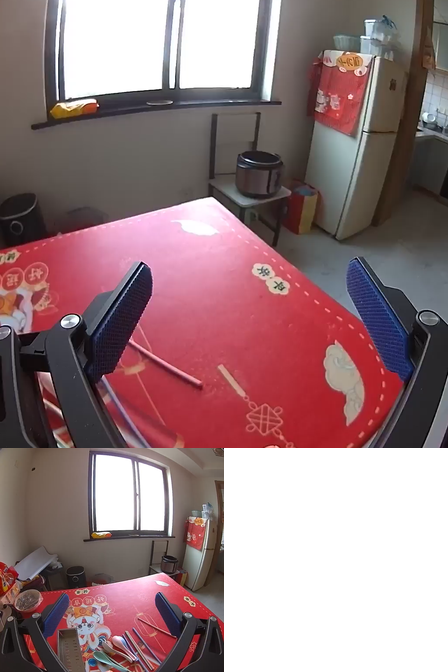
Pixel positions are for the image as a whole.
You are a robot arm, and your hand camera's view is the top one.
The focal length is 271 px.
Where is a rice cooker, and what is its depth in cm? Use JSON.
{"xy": [258, 175], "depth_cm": 147.6}
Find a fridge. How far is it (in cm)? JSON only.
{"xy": [361, 149], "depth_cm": 163.6}
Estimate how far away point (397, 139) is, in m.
1.895
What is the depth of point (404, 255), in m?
1.824
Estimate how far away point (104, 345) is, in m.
0.071
